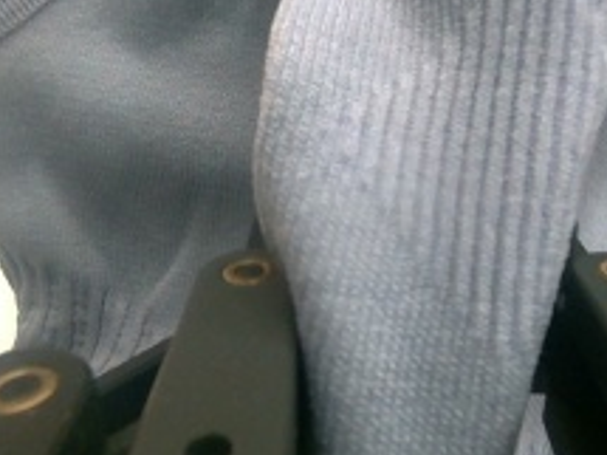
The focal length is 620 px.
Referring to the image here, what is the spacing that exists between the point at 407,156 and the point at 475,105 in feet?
0.033

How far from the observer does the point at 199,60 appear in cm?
12.4

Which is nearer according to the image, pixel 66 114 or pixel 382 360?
pixel 382 360

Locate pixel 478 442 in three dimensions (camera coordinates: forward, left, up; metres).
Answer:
(0.072, -0.021, -0.026)

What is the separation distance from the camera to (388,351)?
0.236 ft

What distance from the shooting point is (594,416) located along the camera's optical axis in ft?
0.232

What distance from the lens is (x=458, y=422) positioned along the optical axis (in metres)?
0.072

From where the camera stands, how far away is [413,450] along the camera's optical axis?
2.81 inches

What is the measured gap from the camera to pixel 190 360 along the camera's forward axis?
6.7 cm

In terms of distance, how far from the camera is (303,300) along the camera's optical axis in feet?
0.241

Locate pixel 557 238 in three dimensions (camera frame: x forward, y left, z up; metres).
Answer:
(0.071, -0.031, -0.001)

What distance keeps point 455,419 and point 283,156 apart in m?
0.038

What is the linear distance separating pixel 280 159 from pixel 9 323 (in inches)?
12.34

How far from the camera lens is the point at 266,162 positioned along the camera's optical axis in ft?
0.257

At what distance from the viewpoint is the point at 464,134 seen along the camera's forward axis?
7.3cm

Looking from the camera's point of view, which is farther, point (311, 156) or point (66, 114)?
point (66, 114)

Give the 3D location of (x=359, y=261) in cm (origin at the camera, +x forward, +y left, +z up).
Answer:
(7.4, -0.7, -0.4)

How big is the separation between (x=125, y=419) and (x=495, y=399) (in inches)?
1.74

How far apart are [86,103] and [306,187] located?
6.8cm
